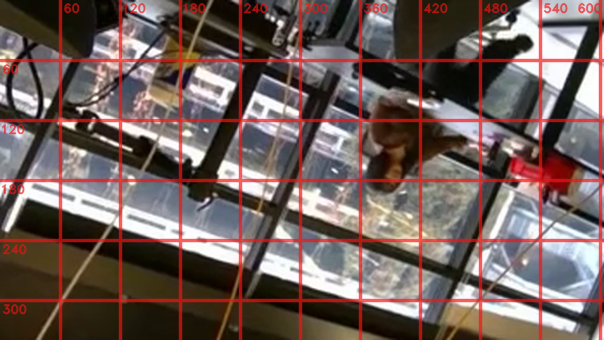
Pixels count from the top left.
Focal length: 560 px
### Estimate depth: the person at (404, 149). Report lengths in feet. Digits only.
10.7

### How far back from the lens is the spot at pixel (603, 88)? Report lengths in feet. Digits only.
12.6

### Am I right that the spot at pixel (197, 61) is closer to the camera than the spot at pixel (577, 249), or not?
Yes.

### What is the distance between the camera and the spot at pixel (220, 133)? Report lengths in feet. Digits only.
4.4

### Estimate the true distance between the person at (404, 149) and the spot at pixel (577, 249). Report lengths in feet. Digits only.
7.8

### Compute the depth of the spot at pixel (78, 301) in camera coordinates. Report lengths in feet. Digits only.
11.0

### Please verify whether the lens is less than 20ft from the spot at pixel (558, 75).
Yes.

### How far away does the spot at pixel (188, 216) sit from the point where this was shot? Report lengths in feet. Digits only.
11.6

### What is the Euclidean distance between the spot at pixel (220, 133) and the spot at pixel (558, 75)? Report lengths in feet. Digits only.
11.1

